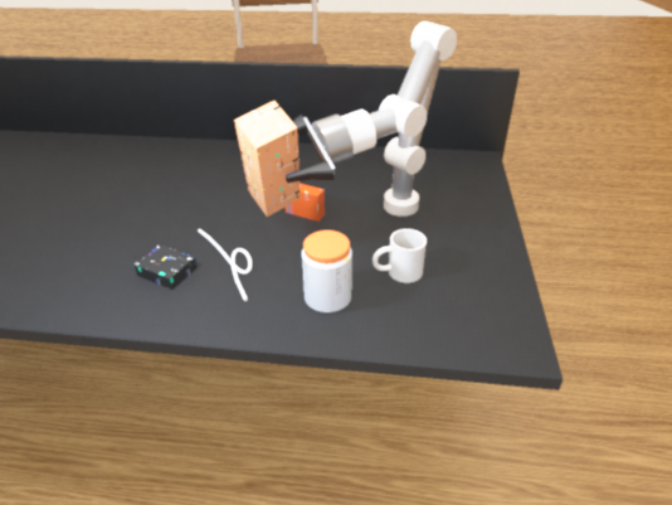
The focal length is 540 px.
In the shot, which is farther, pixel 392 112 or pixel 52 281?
pixel 52 281

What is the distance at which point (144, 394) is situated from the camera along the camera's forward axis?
157.0 centimetres

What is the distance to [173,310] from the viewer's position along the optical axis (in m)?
0.970

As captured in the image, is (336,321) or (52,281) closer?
(336,321)

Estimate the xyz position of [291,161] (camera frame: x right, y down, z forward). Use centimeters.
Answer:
(-7.5, -15.2, 89.1)

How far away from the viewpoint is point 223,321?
94.7 cm

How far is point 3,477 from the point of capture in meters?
1.371

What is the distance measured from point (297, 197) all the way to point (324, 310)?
0.707ft

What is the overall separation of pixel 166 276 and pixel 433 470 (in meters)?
0.852

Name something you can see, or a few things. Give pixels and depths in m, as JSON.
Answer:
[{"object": "box", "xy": [166, 266], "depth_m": 1.022}, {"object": "jar", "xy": [327, 271], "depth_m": 0.898}]

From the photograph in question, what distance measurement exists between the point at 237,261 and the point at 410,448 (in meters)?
0.728

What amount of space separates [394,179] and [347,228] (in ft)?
0.486

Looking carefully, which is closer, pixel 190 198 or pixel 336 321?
pixel 336 321

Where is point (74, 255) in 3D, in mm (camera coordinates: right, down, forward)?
(-540, 5, 1099)

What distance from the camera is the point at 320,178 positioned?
0.910 m

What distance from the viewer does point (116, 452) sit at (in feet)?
4.677

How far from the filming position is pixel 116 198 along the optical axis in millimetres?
1271

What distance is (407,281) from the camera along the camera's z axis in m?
1.024
